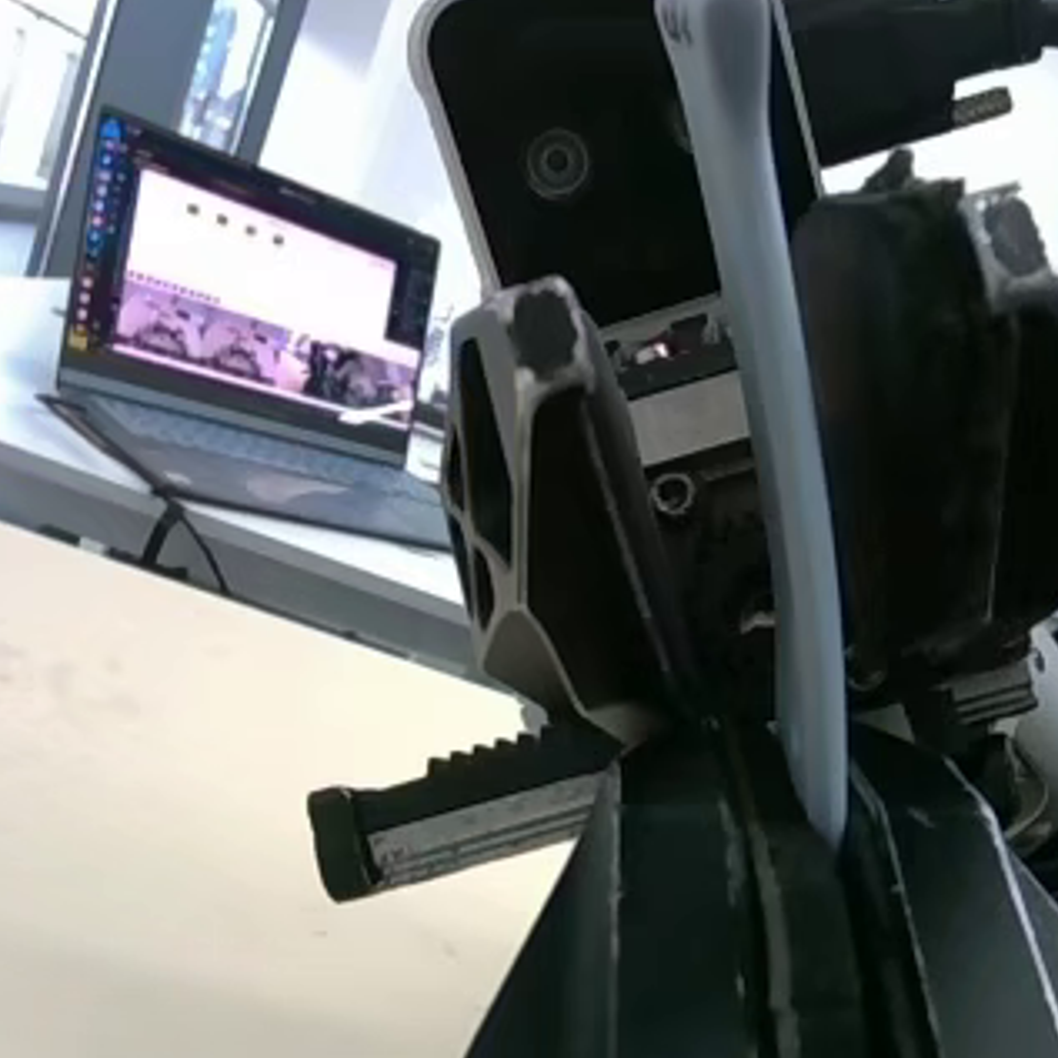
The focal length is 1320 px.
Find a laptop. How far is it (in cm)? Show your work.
Pixel: (248, 312)
Edge pixels: (72, 292), (420, 356)
Size in pixels = √((420 - 72)² + (356 - 292)²) = 354 px
True size ≈ 28.7 cm
Depth = focal length · true size / size in pixels = 1320 · 28.7 / 354 = 107.0 cm
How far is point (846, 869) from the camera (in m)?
0.072
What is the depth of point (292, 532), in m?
0.917
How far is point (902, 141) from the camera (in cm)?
15.5
